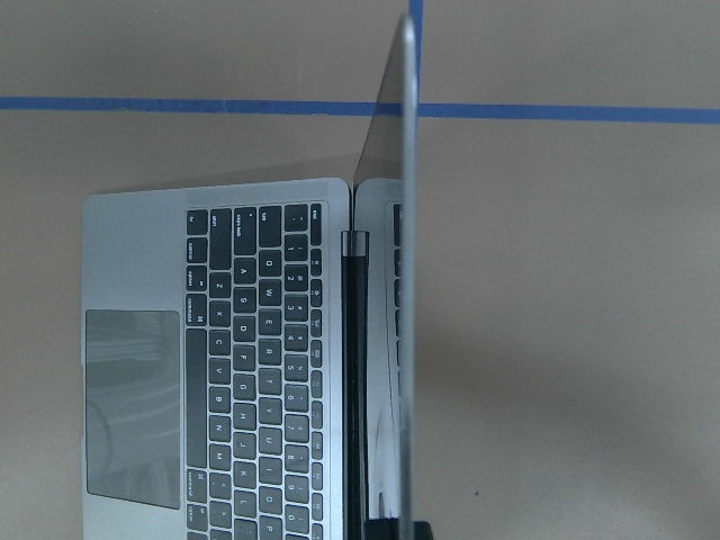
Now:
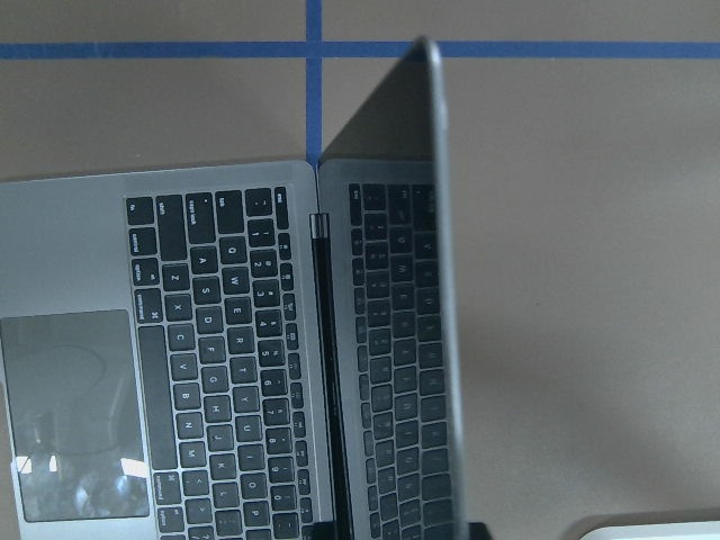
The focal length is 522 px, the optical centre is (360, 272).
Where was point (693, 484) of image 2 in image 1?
out of view
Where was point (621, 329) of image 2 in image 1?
[692, 374]
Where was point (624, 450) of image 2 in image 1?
[694, 494]
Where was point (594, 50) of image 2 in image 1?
[669, 115]
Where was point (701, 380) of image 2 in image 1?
out of view
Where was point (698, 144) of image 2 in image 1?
out of view
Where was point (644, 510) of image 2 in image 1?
out of view
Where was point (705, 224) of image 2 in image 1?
out of view
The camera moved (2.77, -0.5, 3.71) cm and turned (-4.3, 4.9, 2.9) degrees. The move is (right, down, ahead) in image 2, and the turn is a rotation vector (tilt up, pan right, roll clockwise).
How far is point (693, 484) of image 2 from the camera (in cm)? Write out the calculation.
In image 1: out of view, so can't triangulate
Estimated depth ≈ 34.5 cm
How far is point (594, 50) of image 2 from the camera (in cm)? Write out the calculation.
In image 1: (669, 115)
Lens distortion: small
Corrected for the turn = (669, 115) rotated by (4.3, -4.9, -2.9) degrees = (610, 65)
Disparity in x = 610 - 594 = 16 px
Pixels from centre = 610 - 360 = 250 px
Depth = (focal length · move right - pixels from centre · move ahead) / disparity = (522 · 2.77 - 250 · 3.71) / 16 = (1445.94 - 927.5) / 16 = 518.44 / 16 = 32.4 cm
